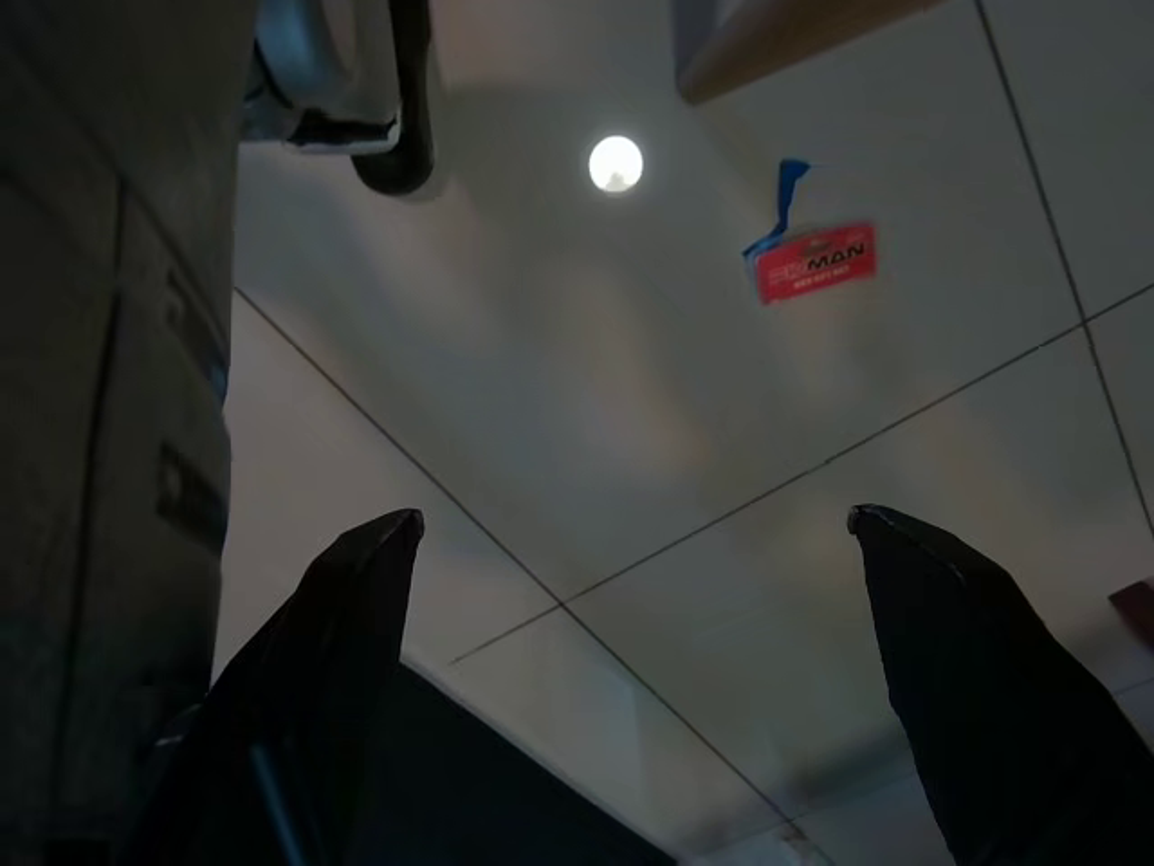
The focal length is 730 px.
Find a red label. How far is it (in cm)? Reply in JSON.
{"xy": [812, 262], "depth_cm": 58.4}
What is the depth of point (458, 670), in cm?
78.7
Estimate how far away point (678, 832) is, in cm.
94.6
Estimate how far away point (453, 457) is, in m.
0.651
